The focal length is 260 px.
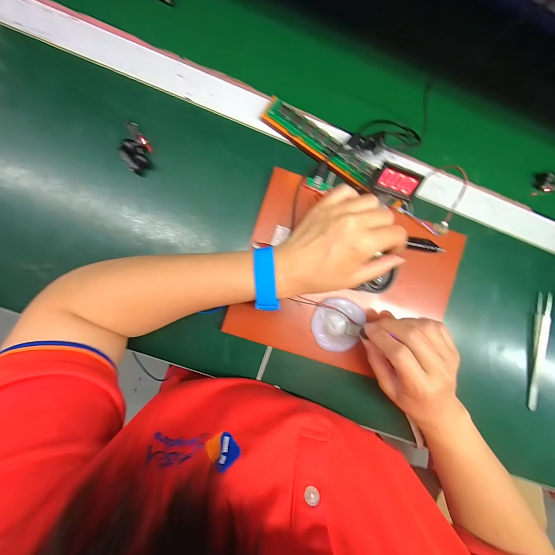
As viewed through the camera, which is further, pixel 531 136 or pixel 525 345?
pixel 531 136

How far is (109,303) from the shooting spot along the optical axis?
22.0cm

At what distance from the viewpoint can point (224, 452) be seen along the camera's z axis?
0.196 metres

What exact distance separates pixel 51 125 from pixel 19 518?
359mm

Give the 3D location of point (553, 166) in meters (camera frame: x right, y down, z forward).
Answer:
(0.446, -0.179, 0.414)

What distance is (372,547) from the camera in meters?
0.187

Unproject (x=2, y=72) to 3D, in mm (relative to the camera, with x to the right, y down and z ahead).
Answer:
(-310, -231, 289)

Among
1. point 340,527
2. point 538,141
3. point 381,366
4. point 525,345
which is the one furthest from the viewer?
point 538,141

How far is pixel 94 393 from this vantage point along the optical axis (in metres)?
0.186

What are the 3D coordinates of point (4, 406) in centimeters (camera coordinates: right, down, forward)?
(-16.6, 7.9, 15.6)

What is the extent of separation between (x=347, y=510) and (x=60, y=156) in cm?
45.4

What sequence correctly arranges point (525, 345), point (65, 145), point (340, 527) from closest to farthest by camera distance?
point (340, 527) → point (65, 145) → point (525, 345)

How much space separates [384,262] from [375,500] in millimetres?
207

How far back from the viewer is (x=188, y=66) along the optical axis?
311mm

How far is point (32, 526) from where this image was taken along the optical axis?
12.2 centimetres

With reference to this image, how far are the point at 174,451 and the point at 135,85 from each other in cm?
38.1

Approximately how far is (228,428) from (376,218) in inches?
8.82

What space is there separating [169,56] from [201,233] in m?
0.218

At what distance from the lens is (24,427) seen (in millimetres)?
152

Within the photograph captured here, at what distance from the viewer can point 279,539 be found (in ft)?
0.566

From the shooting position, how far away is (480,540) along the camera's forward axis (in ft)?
0.884

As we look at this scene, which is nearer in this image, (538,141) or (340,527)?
(340,527)

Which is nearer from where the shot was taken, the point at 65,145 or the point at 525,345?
the point at 65,145
